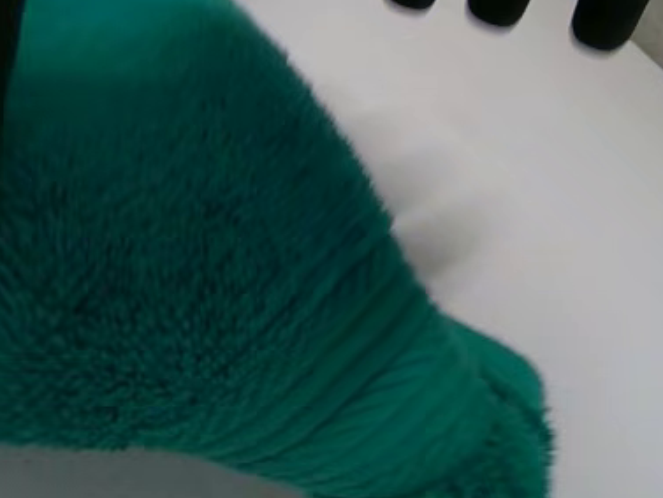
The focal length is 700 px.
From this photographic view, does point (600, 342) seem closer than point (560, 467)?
No

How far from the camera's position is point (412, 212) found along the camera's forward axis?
0.234 m

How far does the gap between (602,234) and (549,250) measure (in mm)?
45

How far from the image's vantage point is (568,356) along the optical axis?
23.1cm

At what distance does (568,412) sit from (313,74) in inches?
5.68

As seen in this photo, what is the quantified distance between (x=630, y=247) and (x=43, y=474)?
258 millimetres

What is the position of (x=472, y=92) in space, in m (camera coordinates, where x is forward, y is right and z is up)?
(0.319, 0.065, 0.073)

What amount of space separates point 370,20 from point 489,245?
0.126 m

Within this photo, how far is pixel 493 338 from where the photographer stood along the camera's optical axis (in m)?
0.202

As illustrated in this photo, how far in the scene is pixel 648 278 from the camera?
0.296 meters

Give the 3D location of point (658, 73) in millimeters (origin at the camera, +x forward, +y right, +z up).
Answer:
(544, 257, 139)

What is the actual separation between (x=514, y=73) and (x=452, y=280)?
183 mm

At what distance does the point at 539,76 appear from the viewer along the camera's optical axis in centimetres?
38.1

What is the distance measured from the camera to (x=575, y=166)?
32.9cm

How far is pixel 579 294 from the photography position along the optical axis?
0.258 metres

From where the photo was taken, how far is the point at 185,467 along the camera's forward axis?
140mm

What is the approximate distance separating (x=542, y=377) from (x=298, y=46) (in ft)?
0.484

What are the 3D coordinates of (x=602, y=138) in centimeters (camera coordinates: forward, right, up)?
(37.3, 14.5, 6.0)

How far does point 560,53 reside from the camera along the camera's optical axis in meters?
0.429
